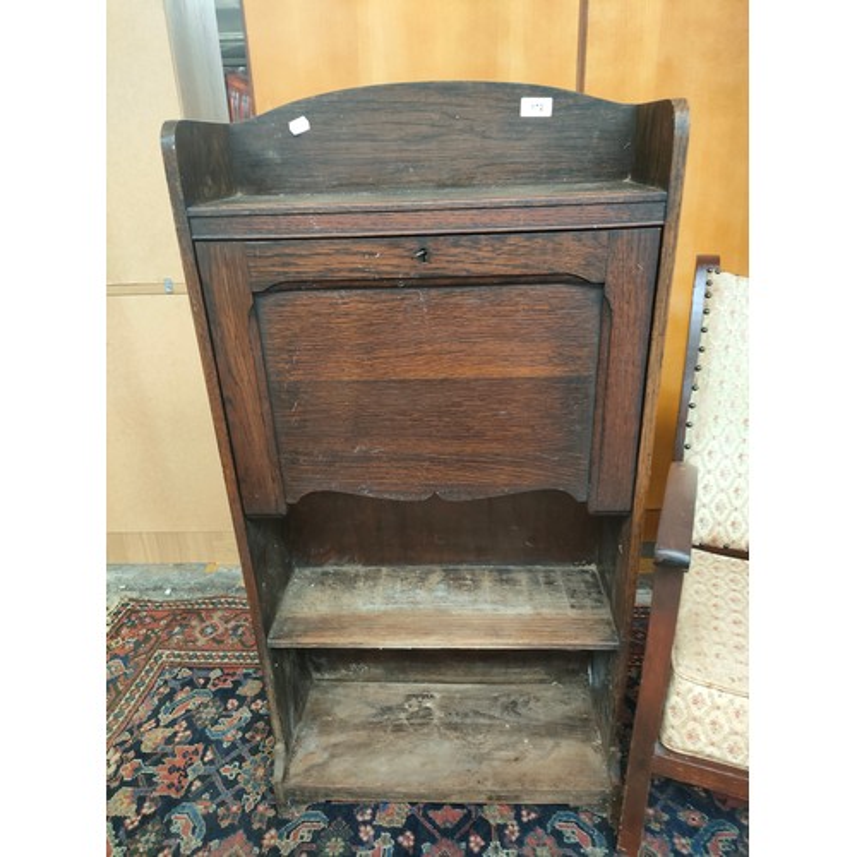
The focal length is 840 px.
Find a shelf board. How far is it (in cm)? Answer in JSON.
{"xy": [432, 197], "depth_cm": 119.2}
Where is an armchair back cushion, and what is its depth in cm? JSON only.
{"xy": [722, 417], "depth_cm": 144.7}
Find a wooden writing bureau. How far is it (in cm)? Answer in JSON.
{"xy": [436, 422], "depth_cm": 123.1}
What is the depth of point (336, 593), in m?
1.516
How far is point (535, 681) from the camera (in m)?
1.652
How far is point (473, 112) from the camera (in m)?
1.312
